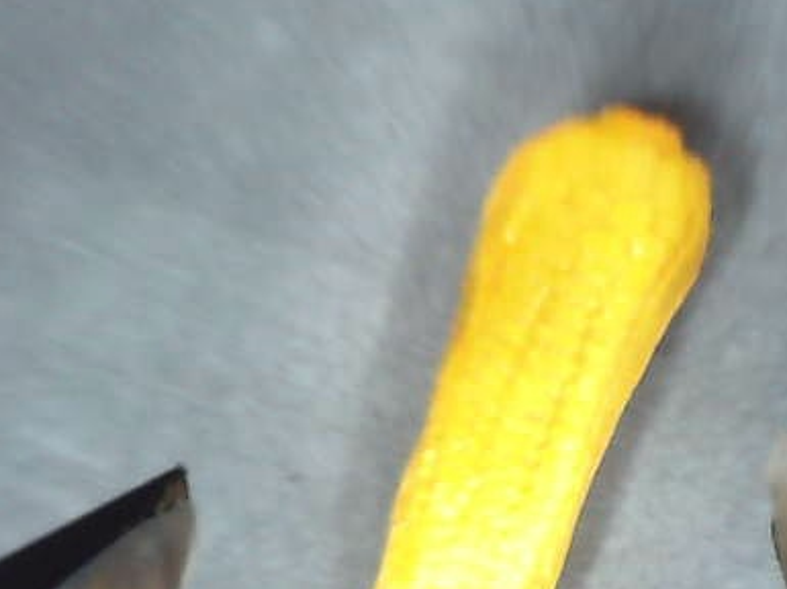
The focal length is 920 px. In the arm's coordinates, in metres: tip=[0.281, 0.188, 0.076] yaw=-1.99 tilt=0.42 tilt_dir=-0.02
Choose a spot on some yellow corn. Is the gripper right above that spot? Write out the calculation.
Yellow corn: at (589, 248)
Where the gripper would land: (517, 465)
Error right in the picture ≈ 0.012 m
Error up in the picture ≈ 0.038 m
Picture right, in the arm's axes = (cos(yaw), sin(yaw)) = (cos(-1.99), sin(-1.99)) = (-0.407, -0.913)
Picture up, in the arm's axes = (-sin(yaw), cos(yaw)) = (0.913, -0.407)
Move = error right · picture right + error up · picture up = 0.012 · (-0.407, -0.913) + 0.038 · (0.913, -0.407) = (0.030, -0.026) m
New position = tip + move = (0.281, 0.188) + (0.030, -0.026) = (0.311, 0.162) m
Length of the move = √(0.030² + (-0.026)²) = 0.040 m
Lined up (within 0.02 m)? 0.040 ≥ 0.02, so no
